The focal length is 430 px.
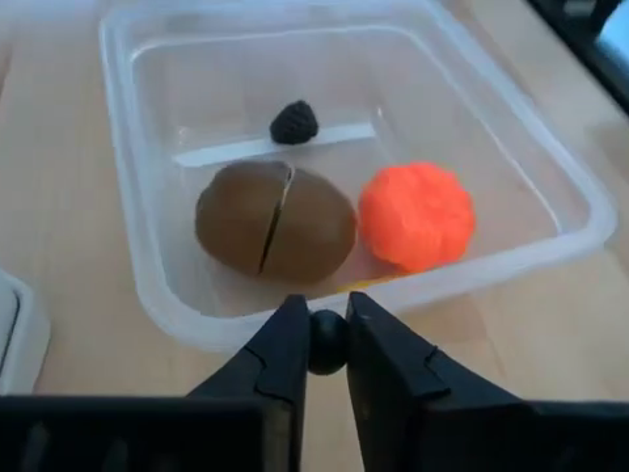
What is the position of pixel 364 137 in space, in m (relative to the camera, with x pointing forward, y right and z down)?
(0.263, 0.031, -0.061)

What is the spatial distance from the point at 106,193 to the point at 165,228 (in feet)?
0.123

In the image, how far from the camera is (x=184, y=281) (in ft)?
0.614

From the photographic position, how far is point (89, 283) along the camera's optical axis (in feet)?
0.584

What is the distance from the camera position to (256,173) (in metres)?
0.167

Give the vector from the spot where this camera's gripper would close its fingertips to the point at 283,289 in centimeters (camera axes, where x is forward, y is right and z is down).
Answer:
(8.3, -1.7, 0.4)

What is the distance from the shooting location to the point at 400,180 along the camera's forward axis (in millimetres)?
190

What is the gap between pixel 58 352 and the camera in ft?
0.521

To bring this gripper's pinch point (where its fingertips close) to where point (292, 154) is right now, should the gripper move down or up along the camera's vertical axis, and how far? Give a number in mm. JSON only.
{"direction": "up", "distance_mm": 67}

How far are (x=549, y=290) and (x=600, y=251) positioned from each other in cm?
4.8

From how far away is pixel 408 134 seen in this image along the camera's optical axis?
10.65 inches

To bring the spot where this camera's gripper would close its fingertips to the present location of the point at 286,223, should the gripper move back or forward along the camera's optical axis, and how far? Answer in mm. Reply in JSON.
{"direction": "forward", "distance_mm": 51}

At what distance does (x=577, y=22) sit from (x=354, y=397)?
42.8 centimetres

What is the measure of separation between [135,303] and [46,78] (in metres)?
0.170

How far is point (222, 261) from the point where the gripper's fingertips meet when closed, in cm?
7.0

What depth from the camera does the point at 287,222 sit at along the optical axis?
16.1 centimetres

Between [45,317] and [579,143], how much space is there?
0.330m

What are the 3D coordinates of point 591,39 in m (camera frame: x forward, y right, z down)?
(0.370, 0.232, -0.165)

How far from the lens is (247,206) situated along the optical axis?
161mm

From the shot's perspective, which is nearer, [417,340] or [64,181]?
[417,340]

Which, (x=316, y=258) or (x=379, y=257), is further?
(x=379, y=257)

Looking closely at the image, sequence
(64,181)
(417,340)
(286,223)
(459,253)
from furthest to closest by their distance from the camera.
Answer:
(64,181) > (459,253) > (286,223) > (417,340)

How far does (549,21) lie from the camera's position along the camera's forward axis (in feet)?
1.276

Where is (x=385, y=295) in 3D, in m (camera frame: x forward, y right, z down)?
(0.150, 0.025, 0.021)

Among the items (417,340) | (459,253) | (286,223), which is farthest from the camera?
(459,253)

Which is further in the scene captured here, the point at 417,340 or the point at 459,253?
the point at 459,253

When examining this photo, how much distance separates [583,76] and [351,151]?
0.741ft
